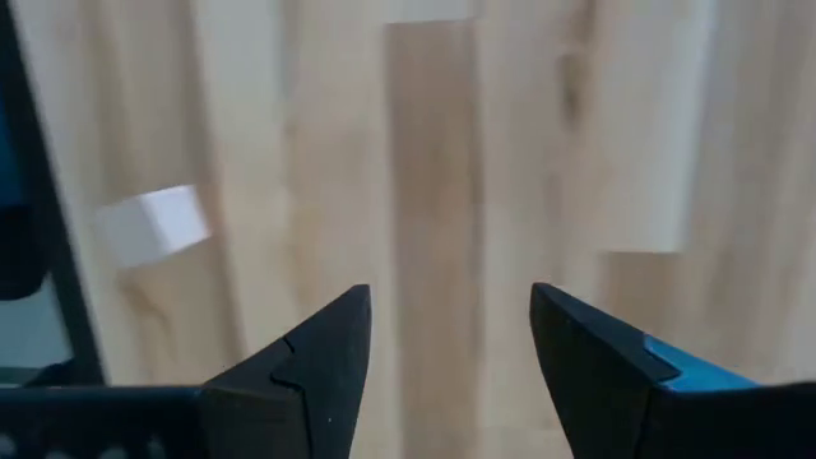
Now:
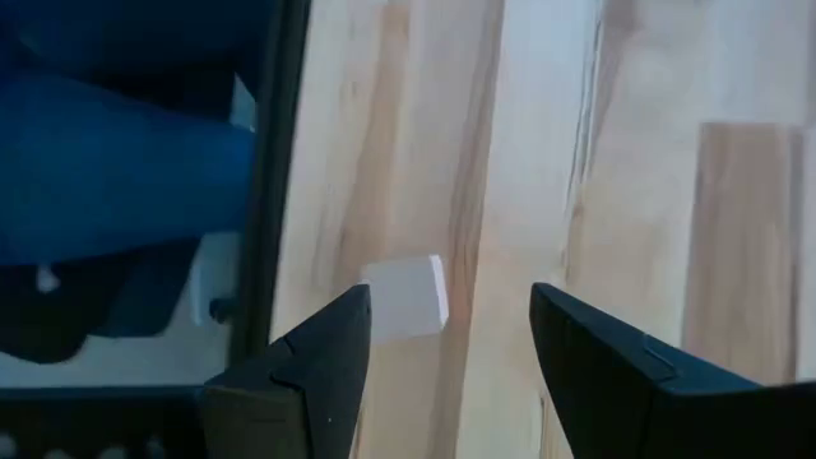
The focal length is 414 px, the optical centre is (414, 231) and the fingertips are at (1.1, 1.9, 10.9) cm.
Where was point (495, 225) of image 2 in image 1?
[226, 150]
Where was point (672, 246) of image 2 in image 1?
[372, 150]
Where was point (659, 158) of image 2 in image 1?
[351, 66]
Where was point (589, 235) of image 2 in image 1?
[302, 150]
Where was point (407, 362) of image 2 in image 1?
[185, 275]
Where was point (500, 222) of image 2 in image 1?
[229, 148]
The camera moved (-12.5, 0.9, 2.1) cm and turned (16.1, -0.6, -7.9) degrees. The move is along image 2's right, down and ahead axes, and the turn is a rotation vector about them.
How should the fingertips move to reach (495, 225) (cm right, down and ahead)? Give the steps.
Same point in image 1: (226, 150)
Lens distortion: small
Without the rotation = (226, 150) rotated by (-16.1, 0.6, 7.9) degrees = (240, 243)
Parallax in x = 240 - 495 = -255 px
Pixels from centre = 240 - 414 = -174 px
Depth = (focal length × move right - pixels from centre × move ahead) / parallax = (414 × (-12.5) - (-174) × 2.1) / (-255) = (-5175 - (-365.4)) / (-255) = -4809.6 / (-255) = 18.9 cm
Right of the camera = (x - centre x) × depth / focal length = (495 - 414) × 18.9 / 414 = 3.7 cm
Down from the camera = (y - centre y) × depth / focal length = (225 - 231) × 18.9 / 414 = -0.3 cm
Offset = (right, down, depth) - fingertips = (3.7, -0.3, 18.9) - (1.1, 1.9, 10.9) = (2.6, -2.2, 8.0) cm
Would the fingertips close on that exact spot? no
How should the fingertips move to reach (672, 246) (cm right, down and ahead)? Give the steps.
Same point in image 1: (372, 150)
Lens distortion: small
Without the rotation = (372, 150) rotated by (-16.1, 0.6, 7.9) degrees = (380, 262)
Parallax in x = 380 - 672 = -292 px
Pixels from centre = 380 - 414 = -34 px
Depth = (focal length × move right - pixels from centre × move ahead) / parallax = (414 × (-12.5) - (-34) × 2.1) / (-292) = (-5175 - (-71.4)) / (-292) = -5103.6 / (-292) = 17.5 cm
Right of the camera = (x - centre x) × depth / focal length = (672 - 414) × 17.5 / 414 = 10.9 cm
Down from the camera = (y - centre y) × depth / focal length = (246 - 231) × 17.5 / 414 = 0.6 cm
Offset = (right, down, depth) - fingertips = (10.9, 0.6, 17.5) - (1.1, 1.9, 10.9) = (9.8, -1.3, 6.6) cm
Would the fingertips close on that exact spot? no
